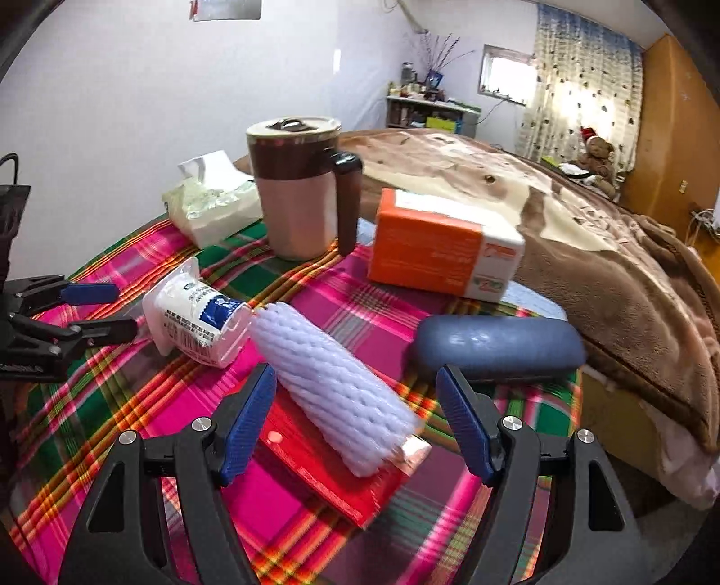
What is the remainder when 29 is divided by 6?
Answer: The remainder is 5.
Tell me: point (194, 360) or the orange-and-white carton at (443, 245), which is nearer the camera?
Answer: point (194, 360)
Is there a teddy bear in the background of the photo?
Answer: Yes, there is.
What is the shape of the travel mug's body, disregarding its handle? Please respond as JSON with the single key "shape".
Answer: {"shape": "cylindrical"}
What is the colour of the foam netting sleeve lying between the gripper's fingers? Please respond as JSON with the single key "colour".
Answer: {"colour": "pale lavender"}
